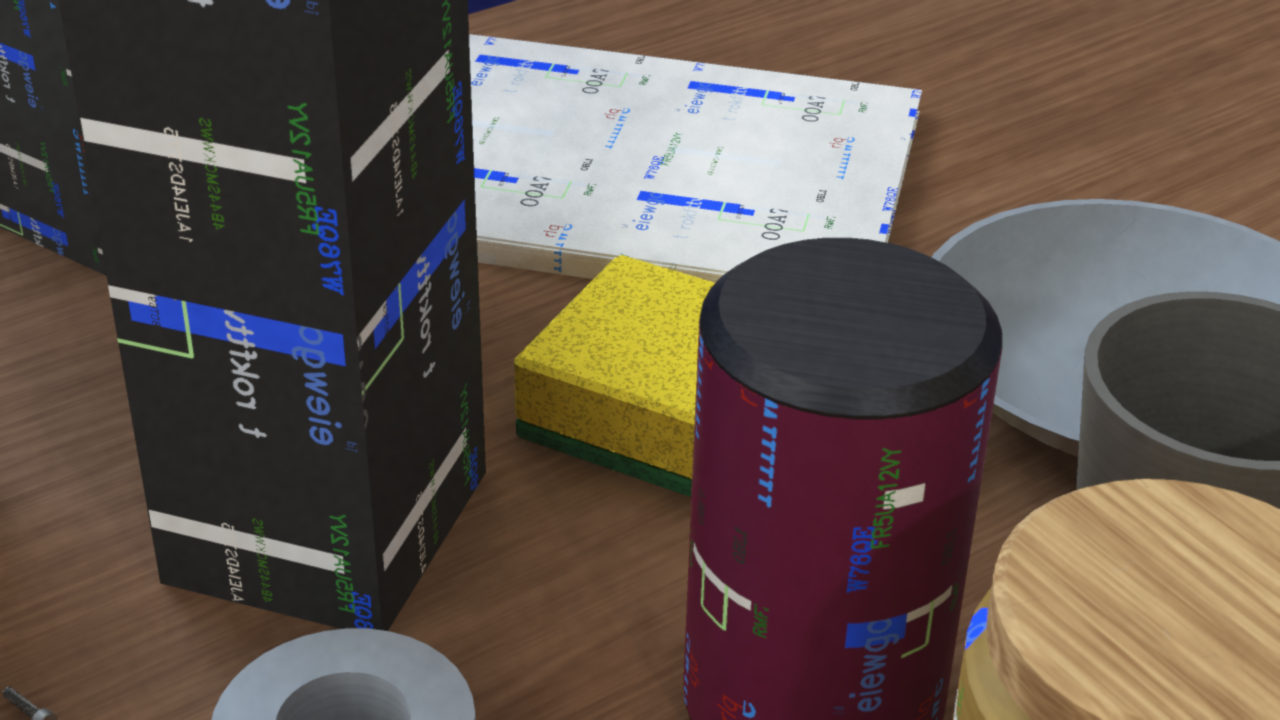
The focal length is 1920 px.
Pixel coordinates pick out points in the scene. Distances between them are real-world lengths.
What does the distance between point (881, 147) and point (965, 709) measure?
0.369 metres

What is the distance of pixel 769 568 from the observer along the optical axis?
16.67 inches

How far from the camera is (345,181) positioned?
423 millimetres

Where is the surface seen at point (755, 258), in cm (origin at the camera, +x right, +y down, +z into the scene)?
(2.6, -2.3, 43.3)

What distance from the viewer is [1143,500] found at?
14.57 inches

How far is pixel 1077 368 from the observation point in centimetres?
60.1

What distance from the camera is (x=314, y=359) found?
45.5 centimetres

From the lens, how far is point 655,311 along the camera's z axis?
0.578 metres

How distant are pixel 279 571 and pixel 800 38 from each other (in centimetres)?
38.2

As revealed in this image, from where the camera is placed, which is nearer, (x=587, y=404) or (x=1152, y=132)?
(x=587, y=404)

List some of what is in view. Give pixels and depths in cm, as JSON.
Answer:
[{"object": "bolt", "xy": [28, 706], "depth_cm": 47.8}]

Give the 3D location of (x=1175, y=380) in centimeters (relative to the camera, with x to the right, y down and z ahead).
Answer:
(13.3, 0.5, 47.5)

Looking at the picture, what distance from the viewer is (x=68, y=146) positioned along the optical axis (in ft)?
2.020

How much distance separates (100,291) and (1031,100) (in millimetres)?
361

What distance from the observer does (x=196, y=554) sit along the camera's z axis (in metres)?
0.508

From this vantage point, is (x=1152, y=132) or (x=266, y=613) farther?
(x=1152, y=132)

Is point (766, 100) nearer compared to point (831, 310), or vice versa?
point (831, 310)

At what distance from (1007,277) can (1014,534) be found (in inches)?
10.74
